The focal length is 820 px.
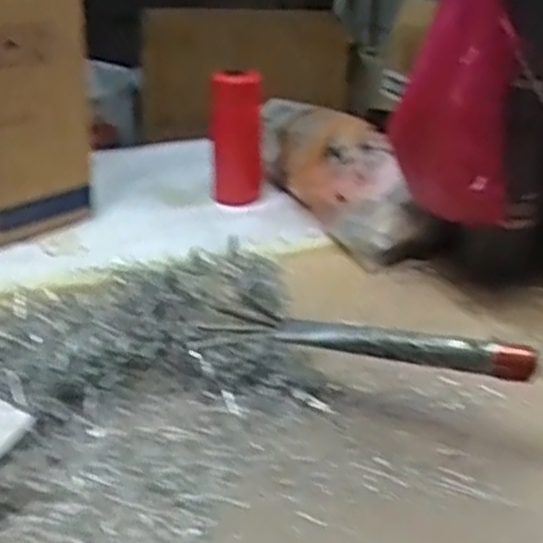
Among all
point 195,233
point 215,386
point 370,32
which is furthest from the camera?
point 370,32

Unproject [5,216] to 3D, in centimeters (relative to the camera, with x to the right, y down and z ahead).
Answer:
(-31.2, -6.4, 95.1)

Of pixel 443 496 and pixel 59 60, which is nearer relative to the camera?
pixel 443 496

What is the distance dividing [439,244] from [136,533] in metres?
0.51

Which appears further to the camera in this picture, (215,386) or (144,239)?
(144,239)

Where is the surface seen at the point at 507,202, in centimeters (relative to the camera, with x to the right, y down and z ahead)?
(23.5, -6.9, 81.5)

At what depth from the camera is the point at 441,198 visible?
0.84 meters

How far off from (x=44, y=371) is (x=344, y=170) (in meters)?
0.48

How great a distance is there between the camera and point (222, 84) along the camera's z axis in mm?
1002

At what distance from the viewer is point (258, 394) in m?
0.67

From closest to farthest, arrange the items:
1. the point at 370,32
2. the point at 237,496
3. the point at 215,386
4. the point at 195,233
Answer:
the point at 237,496 < the point at 215,386 < the point at 195,233 < the point at 370,32

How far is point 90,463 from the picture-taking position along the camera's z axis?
1.940 feet

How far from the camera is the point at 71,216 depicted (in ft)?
3.33

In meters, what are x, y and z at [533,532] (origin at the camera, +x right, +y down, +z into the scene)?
(0.169, 0.168, 0.540)

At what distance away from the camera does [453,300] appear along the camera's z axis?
853 mm

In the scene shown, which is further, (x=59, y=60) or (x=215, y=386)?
(x=59, y=60)

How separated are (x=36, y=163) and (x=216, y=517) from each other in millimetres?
542

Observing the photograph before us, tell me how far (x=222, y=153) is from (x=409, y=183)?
29.7 centimetres

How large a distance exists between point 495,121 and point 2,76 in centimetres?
51.8

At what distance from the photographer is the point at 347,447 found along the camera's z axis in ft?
2.03

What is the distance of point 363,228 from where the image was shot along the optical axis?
919 mm

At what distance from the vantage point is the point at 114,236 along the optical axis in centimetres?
106.1

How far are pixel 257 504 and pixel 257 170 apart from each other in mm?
571
